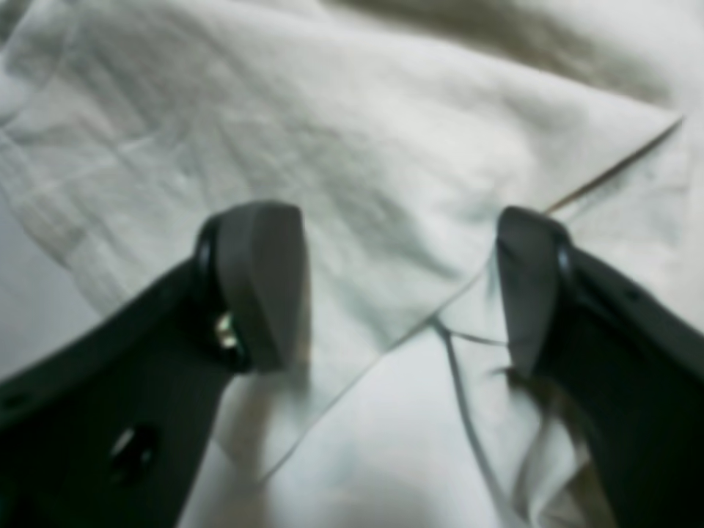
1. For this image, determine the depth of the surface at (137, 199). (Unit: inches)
5.3 in
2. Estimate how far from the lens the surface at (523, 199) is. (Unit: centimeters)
10.8 cm
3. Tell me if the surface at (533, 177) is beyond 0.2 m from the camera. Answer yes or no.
no
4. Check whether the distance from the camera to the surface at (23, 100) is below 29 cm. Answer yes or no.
yes
